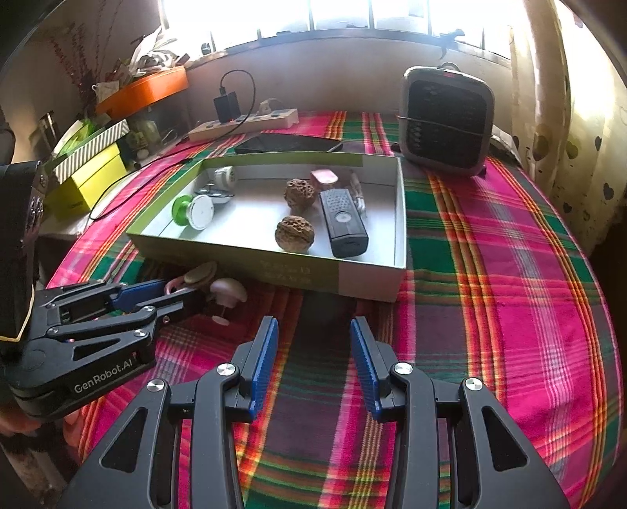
(1) Tell me if pixel 380,412 is beyond 4.9cm from the camera.
Solution: Yep
(2) Estimate the camera's range to pixel 461,330. Report lengths in cm. Leave out the unit.
Solution: 13.4
(3) From where this photo was taken, how far away is pixel 222,100? Report lengths in cm. Leave out the unit.
Solution: 41.2
